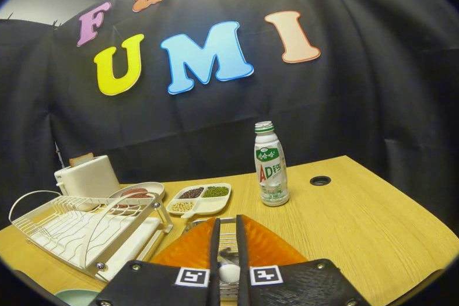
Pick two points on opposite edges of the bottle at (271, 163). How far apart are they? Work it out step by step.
Actual size ≈ 6.1 cm
Endpoints: (255, 166), (285, 161)
Size in the image = √((285 - 255)² + (166 - 161)²) = 30 px
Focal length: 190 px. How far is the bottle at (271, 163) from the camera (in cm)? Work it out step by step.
Distance from the camera = focal length × actual size / size in the image = 190 × 6.1 / 30 = 38.6 cm
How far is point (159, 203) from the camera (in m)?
0.333
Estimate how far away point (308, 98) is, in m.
0.655
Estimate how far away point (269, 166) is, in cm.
35.7
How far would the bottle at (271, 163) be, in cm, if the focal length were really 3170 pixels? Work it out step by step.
Distance from the camera = focal length × actual size / size in the image = 3170 × 6.1 / 30 = 644.6 cm
